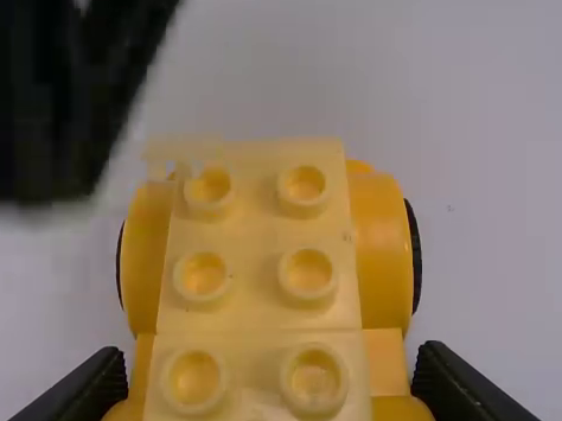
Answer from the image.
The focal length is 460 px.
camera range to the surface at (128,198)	14 cm
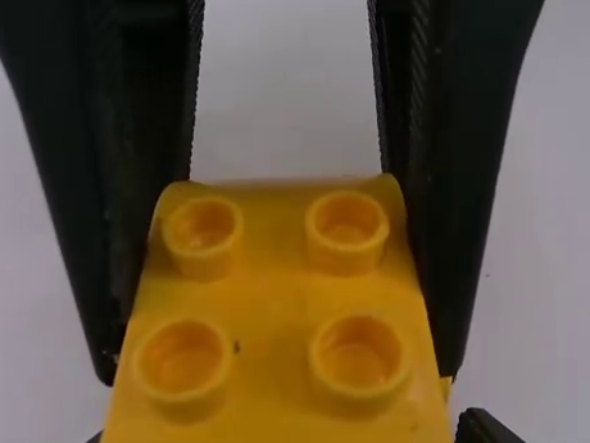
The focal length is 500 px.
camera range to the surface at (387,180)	7 cm
